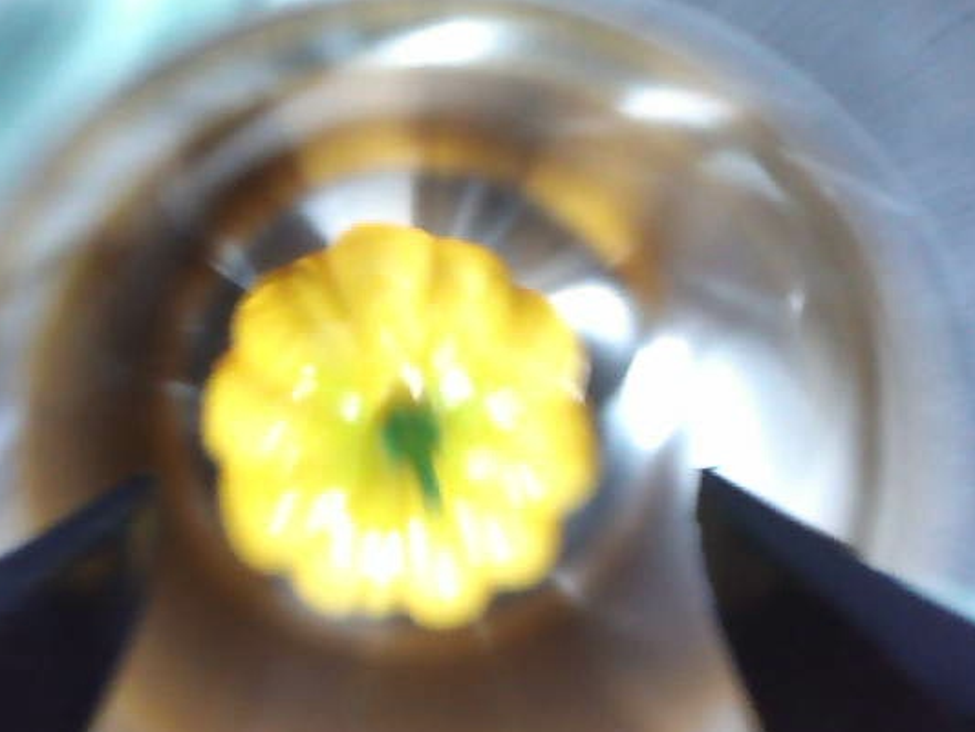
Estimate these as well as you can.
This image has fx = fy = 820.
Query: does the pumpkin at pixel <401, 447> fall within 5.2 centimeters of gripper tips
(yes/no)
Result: Yes.
